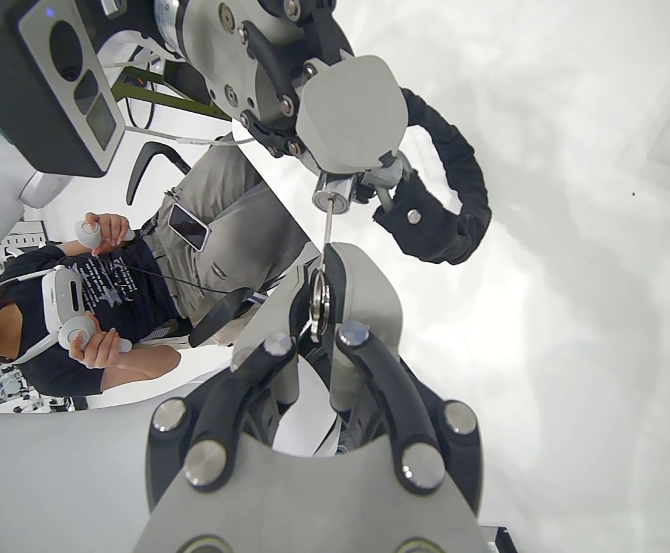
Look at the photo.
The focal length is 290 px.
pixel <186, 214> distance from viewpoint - 765 mm
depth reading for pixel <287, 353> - 84 mm
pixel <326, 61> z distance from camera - 120 mm
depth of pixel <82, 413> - 270 mm
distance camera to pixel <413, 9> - 323 mm
